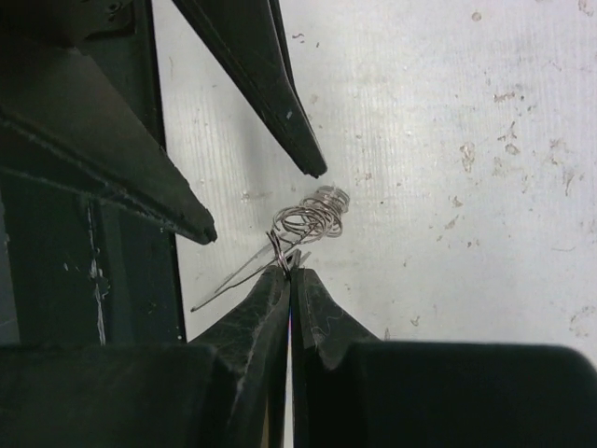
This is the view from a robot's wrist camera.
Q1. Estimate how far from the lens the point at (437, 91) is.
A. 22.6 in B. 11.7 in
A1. B.

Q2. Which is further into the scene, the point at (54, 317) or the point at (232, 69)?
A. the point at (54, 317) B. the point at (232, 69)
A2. A.

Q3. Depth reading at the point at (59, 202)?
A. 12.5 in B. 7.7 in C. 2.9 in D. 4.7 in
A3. A.

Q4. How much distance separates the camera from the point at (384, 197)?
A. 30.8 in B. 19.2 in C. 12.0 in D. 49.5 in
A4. C.

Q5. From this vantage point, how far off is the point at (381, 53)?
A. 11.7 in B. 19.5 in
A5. A.

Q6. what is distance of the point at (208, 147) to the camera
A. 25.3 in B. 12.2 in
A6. B.

